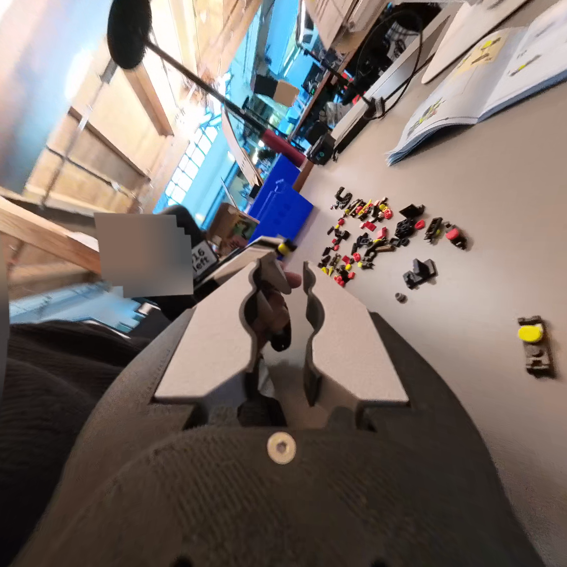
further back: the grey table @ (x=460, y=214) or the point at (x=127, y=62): the point at (x=127, y=62)
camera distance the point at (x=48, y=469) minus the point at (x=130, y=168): -474 centimetres
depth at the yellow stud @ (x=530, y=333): 11 centimetres
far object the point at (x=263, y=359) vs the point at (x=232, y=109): the point at (x=232, y=109)
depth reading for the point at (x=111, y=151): 416 centimetres
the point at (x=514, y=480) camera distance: 10 centimetres
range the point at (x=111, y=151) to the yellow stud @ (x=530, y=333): 562 centimetres
